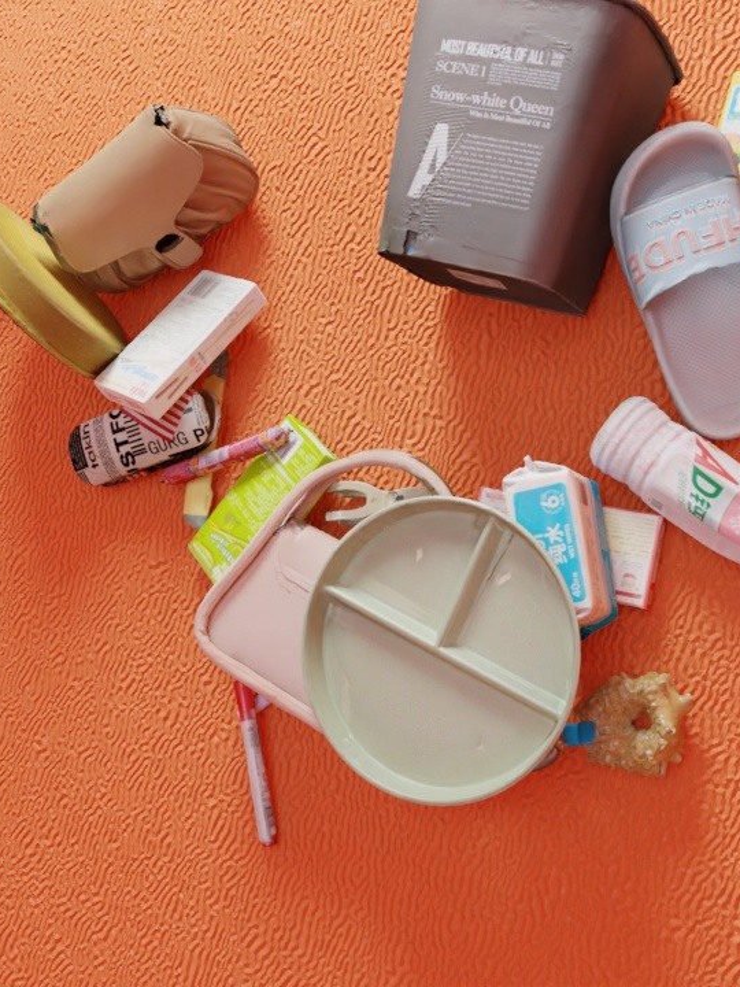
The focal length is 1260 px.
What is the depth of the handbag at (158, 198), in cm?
117.1
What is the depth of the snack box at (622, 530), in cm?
102.8
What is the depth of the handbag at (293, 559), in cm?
104.1
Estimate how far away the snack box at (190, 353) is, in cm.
115.7
